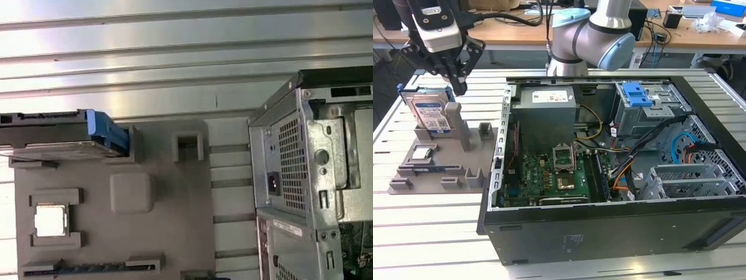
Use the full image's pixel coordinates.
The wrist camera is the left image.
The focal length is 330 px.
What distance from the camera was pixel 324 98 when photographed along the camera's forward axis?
214mm

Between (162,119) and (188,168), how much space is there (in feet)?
0.211

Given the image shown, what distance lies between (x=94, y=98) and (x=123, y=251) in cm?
17.6

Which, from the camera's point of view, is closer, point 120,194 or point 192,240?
point 120,194

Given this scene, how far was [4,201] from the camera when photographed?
369 mm

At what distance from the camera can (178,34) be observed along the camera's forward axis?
39.3 centimetres

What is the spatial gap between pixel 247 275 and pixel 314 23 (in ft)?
0.996

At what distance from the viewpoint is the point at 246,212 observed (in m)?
0.369

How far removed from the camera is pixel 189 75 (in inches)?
15.25

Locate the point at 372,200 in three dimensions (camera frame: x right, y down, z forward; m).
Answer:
(0.125, 0.041, 0.216)

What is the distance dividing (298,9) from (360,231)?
266 mm

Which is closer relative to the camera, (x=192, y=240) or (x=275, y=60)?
(x=192, y=240)

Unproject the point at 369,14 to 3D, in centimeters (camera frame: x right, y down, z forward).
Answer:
(21.9, -14.9, 39.9)

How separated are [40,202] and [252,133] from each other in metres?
0.243

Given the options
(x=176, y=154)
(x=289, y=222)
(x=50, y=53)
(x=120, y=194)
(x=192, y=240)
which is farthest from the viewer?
(x=50, y=53)

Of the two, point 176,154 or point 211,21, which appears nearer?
point 176,154

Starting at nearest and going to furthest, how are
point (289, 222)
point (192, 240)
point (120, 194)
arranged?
point (120, 194)
point (289, 222)
point (192, 240)

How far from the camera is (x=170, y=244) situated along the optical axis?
1.170 ft

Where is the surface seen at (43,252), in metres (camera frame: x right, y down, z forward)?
(-0.156, 0.122, 0.350)

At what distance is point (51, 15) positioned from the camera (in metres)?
0.394

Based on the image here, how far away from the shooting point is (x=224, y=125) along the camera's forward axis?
1.249ft

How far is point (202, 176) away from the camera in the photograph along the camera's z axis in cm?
36.8

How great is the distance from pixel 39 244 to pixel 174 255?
0.480 feet
